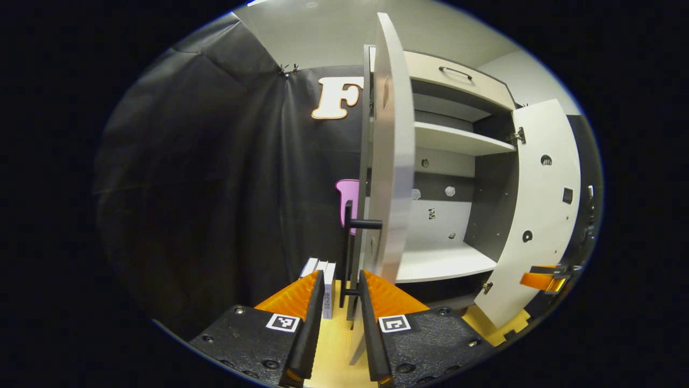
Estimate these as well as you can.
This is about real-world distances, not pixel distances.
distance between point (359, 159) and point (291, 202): 40.3 cm
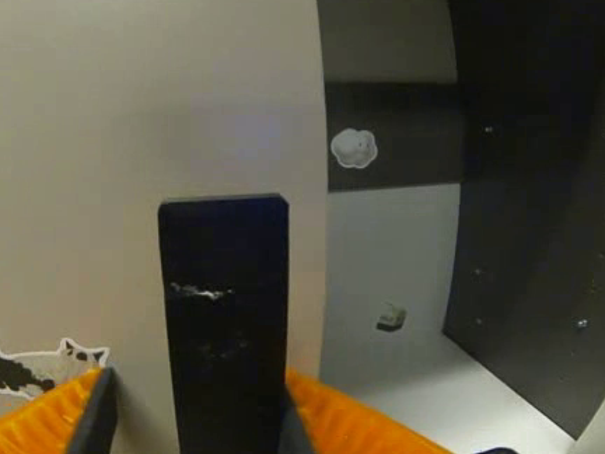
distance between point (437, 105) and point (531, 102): 12.1 cm
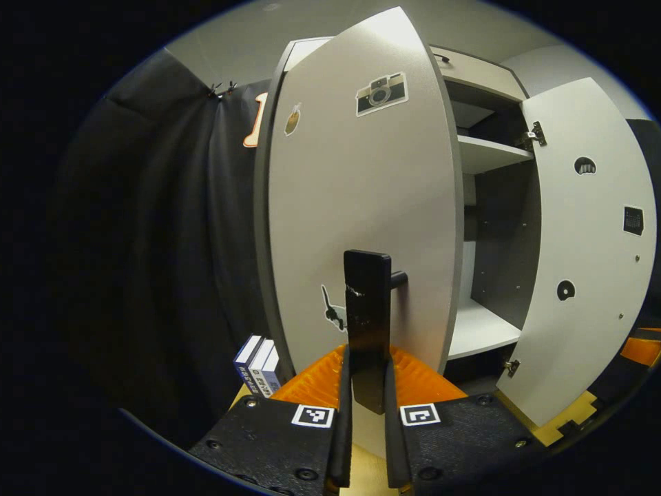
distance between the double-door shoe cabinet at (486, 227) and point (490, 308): 25.6 cm
